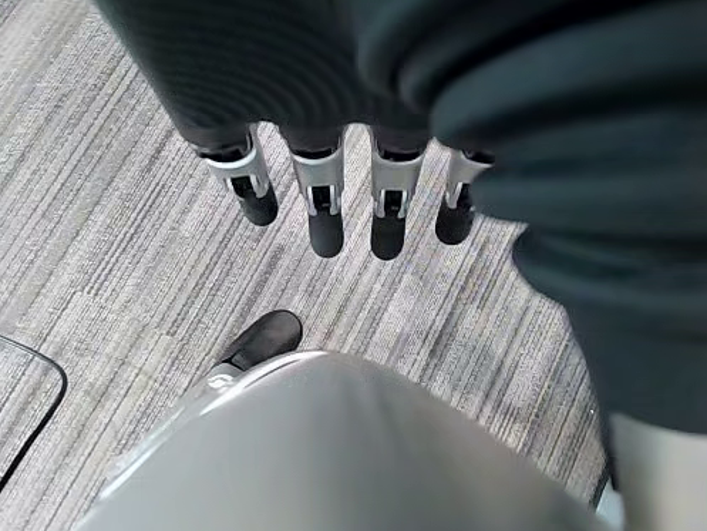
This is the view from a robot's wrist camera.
(1) Check whether the distance from the camera to the spot at (501, 10) exceeds 4 inches.
Solution: no
(2) From the camera's point of view, which is nearer: the spot at (178, 117) or the spot at (295, 285)?
Solution: the spot at (178, 117)
(3) Depth of the spot at (579, 238) from the viewer?
Solution: approx. 2.6 inches
(4) Give me the difference in range between the spot at (374, 276) and the spot at (164, 98), the first being farther.
Solution: approx. 19.4 inches
(5) How much distance separates the camera from the spot at (77, 245)?
Solution: approx. 22.4 inches
